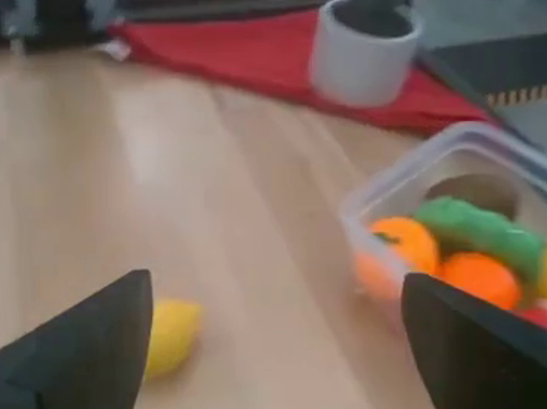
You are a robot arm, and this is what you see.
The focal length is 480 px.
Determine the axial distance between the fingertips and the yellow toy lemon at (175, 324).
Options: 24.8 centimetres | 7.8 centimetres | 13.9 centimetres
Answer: 13.9 centimetres
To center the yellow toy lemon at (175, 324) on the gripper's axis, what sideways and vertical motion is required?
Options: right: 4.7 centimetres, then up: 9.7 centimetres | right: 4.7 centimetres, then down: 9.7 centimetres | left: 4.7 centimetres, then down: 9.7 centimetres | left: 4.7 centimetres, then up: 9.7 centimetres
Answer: left: 4.7 centimetres, then down: 9.7 centimetres
